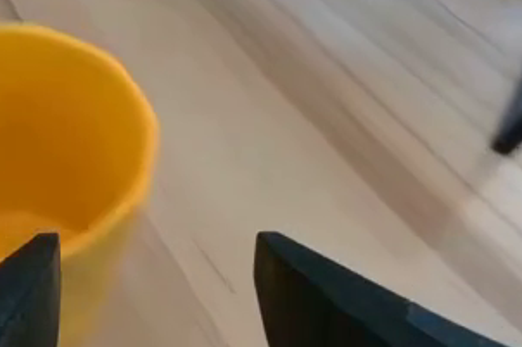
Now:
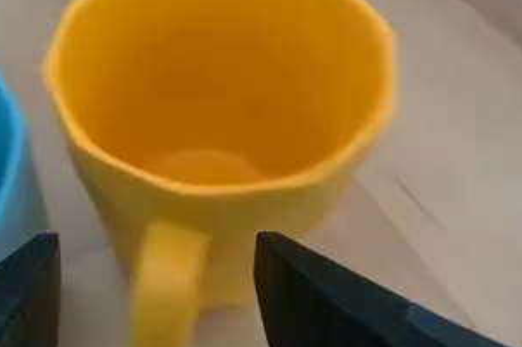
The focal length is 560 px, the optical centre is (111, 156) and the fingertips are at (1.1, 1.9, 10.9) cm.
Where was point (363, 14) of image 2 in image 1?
[131, 92]
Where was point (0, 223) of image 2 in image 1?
out of view
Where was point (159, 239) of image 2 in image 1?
out of view
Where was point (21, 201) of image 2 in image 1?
out of view
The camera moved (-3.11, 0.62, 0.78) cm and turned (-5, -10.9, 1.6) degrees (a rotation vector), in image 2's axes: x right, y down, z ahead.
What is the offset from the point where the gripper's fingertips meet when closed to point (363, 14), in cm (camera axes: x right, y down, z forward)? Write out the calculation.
Match in image 1: (131, 92)
Lens distortion: small
Corrected for the turn = (131, 92) rotated by (5, 10.9, -1.6) degrees = (238, 37)
Parallax in x = 238 − 363 = -125 px
Pixels from centre = 238 − 111 = 127 px
Depth = (focal length × move right − pixels from centre × move ahead) ÷ parallax = (560 × (-3.11) − 127 × 0.78) ÷ (-125) = (-1741.6 − 99.06) ÷ (-125) = -1840.66 ÷ (-125) = 14.7 cm
Right of the camera = (x − centre x) × depth ÷ focal length = (363 − 111) × 14.7 ÷ 560 = 6.6 cm
Down from the camera = (y − centre y) × depth ÷ focal length = (14 − 156) × 14.7 ÷ 560 = -3.7 cm
From the fingertips = (right, down, depth) − fingertips = (6.6, -3.7, 14.7) − (1.1, 1.9, 10.9) = (5.5, -5.6, 3.8) cm
Between the fingers? no
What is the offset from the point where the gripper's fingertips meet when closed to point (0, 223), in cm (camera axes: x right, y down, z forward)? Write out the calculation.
Match in image 1: out of view, so can't triangulate
Depth ≈ 12.5 cm
Right of the camera = (x − centre x) × depth ÷ focal length = (0 − 111) × 12.5 ÷ 560 = -2.5 cm
Down from the camera = (y − centre y) × depth ÷ focal length = (223 − 156) × 12.5 ÷ 560 = 1.5 cm
From the fingertips = (right, down, depth) − fingertips = (-2.5, 1.5, 12.5) − (1.1, 1.9, 10.9) = (-3.6, -0.4, 1.6) cm
Between the fingers? no
